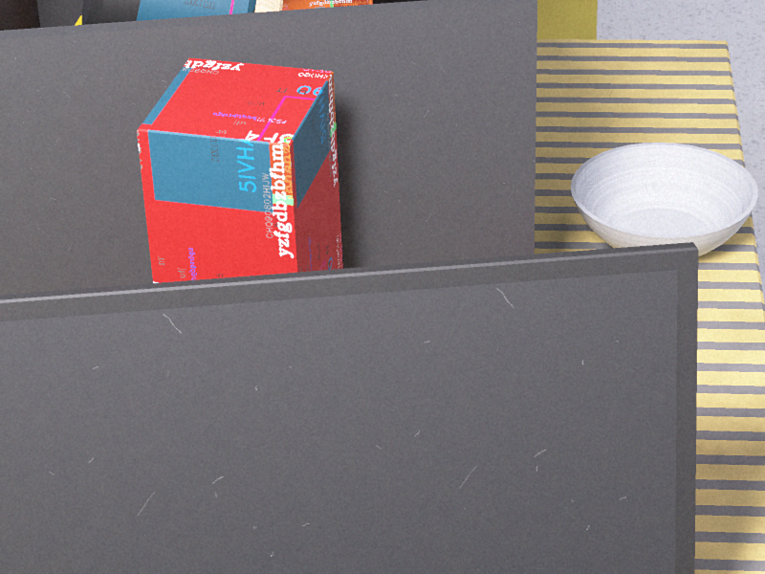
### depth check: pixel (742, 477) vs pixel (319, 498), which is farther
Pixel (742, 477) lies farther out.

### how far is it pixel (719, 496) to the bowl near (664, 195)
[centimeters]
About 28.7 centimetres.

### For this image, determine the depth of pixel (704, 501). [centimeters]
The camera is 105.4 centimetres from pixel (704, 501).

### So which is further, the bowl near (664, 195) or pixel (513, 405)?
The bowl near (664, 195) sits farther back.

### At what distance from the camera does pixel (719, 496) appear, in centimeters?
Maybe 105.7 centimetres.

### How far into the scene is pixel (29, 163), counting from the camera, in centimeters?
The depth is 106.9 centimetres.

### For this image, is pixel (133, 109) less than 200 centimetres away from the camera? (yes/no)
Yes.

